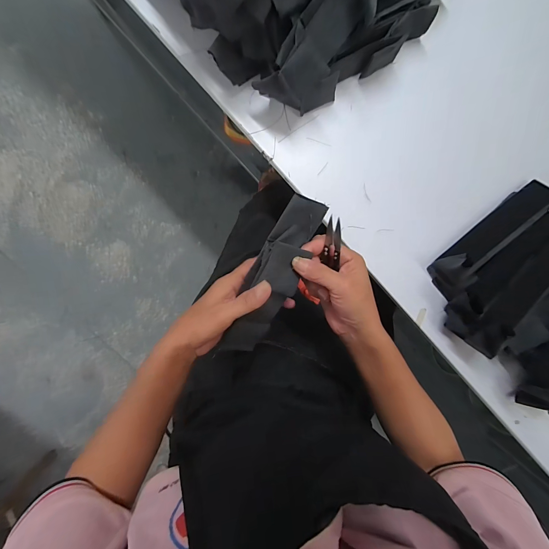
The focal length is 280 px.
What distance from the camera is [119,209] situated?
3.691ft

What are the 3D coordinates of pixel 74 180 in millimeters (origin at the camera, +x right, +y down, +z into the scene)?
(-797, -374, 1110)

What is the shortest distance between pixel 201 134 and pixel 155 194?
30.6 cm

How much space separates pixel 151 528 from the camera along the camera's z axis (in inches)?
6.96

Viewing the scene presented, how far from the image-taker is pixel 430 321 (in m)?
0.429

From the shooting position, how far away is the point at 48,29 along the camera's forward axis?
3.436 ft

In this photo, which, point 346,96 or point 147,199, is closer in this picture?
point 346,96

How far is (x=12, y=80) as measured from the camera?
106.6cm

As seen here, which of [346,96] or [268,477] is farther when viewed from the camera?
[346,96]

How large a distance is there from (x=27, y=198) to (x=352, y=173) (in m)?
1.326

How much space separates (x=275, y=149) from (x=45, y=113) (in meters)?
1.227

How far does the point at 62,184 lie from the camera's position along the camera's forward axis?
1.111m

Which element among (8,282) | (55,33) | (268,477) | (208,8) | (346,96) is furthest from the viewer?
(8,282)

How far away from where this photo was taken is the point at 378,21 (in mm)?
330

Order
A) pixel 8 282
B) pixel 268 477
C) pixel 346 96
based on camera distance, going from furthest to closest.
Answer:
pixel 8 282 > pixel 346 96 > pixel 268 477

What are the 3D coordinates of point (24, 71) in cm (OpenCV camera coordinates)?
(-95.7, -77.8, 106.7)

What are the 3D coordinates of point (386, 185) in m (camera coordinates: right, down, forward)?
(0.163, -0.129, 0.406)

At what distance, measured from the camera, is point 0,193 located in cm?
110.3

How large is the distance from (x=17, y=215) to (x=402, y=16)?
1.433 meters

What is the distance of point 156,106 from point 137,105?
0.072 meters

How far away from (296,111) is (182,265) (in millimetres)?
923

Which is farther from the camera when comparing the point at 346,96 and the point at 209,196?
the point at 209,196

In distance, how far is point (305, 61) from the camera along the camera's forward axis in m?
0.308
